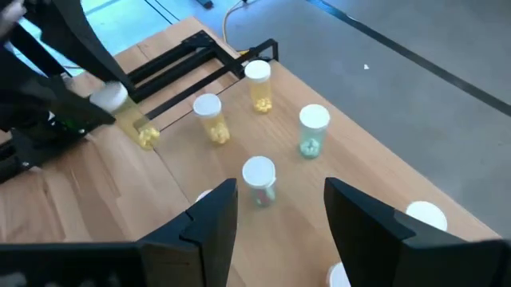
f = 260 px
In the gripper's camera frame: up or down to point at the yellow medicine bottle at pixel (110, 99)?
For the fingers to point right at the yellow medicine bottle at pixel (110, 99), the wrist-cam view says move up.
In the gripper's camera frame: up or down to point at the white cap at pixel (258, 68)?
For the fingers to point right at the white cap at pixel (258, 68), the wrist-cam view says move up.
Along the direction of approach, how far does the yellow medicine bottle at pixel (110, 99) lie ahead of the tips? A rough figure will do.
In the pointing direction, the distance still to close between the jaws and the yellow medicine bottle at pixel (110, 99) is 94 mm.
The white cap at pixel (258, 68): still ahead of the fingertips after they advance 70 mm in the direction they face?
yes
State the lateral offset of the white cap at pixel (258, 68) with respect to the gripper tips. A rough figure will do.
Compared with the fingertips, the white cap at pixel (258, 68) sits off to the side by 14 mm left.
